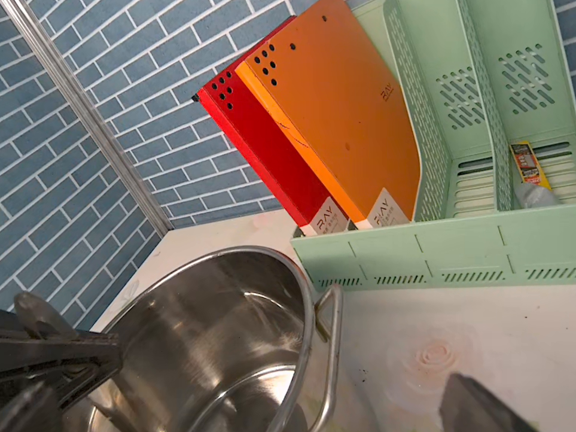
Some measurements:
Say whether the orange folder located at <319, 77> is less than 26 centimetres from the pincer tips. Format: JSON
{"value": false}

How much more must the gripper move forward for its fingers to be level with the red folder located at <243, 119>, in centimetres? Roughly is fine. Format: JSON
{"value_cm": 39}

